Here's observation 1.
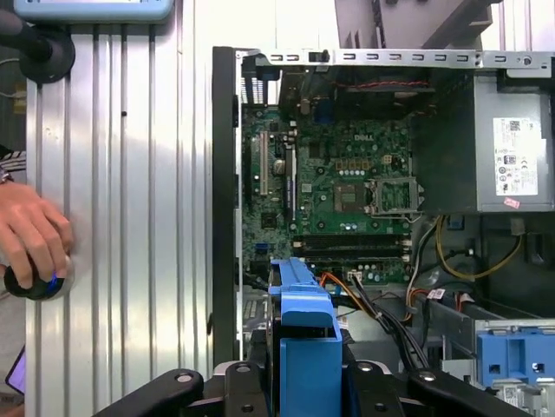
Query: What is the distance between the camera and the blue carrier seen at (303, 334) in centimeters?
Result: Around 11.8 cm
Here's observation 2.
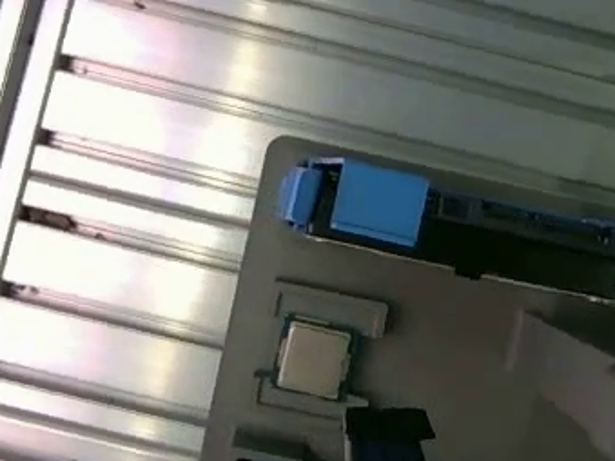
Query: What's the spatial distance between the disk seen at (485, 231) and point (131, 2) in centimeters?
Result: Around 24.8 cm
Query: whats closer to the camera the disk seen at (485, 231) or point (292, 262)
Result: The disk seen at (485, 231)
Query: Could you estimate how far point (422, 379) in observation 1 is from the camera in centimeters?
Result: Around 10.6 cm
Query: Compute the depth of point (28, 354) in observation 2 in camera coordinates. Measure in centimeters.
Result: Around 37.8 cm
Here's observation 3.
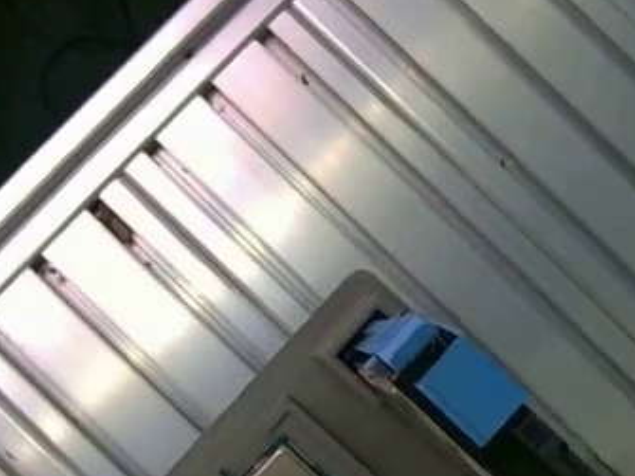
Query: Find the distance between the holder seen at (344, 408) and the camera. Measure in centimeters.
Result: Around 35.5 cm
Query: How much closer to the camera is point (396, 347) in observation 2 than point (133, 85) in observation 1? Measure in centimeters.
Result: 12.7 cm
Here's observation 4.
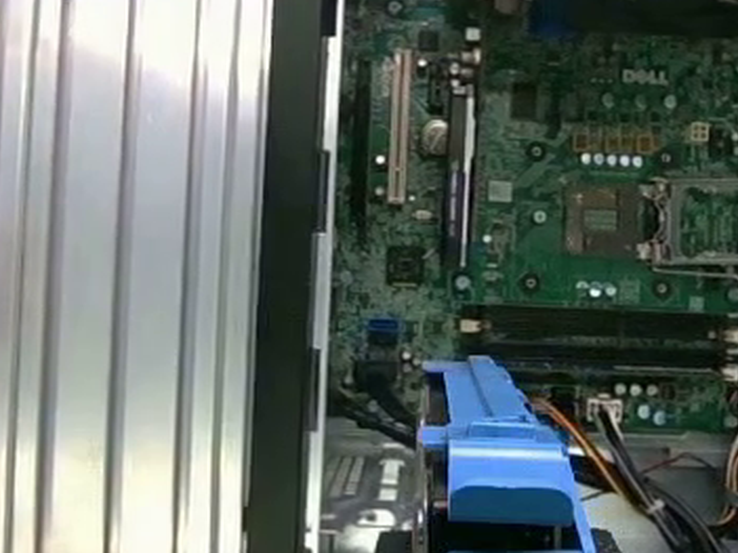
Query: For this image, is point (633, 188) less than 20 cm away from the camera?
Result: Nope
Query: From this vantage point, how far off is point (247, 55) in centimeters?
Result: Around 49.7 cm
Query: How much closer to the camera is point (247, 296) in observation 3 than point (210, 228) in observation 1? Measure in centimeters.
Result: 11.8 cm
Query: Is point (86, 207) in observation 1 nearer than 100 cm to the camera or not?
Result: Yep
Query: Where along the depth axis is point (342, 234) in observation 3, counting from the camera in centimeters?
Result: Around 37.6 cm
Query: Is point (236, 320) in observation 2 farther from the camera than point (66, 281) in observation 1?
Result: Nope
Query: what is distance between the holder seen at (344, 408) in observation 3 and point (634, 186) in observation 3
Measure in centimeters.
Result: Around 18.6 cm
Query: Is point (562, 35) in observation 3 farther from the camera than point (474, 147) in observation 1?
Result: Yep
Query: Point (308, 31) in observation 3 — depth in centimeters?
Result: Around 39.1 cm
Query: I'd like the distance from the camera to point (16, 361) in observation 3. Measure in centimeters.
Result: Around 36.6 cm
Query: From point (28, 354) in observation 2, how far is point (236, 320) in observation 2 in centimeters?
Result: Around 10.9 cm
